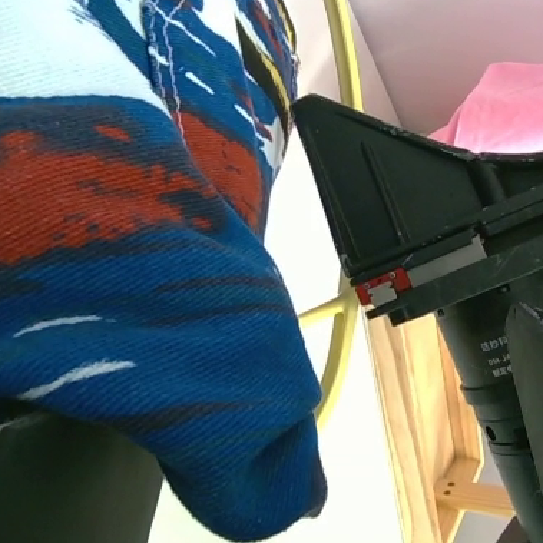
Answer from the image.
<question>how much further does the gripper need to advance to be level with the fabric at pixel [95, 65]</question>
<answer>~1.7 cm.</answer>
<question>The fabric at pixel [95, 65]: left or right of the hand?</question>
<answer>Left.</answer>
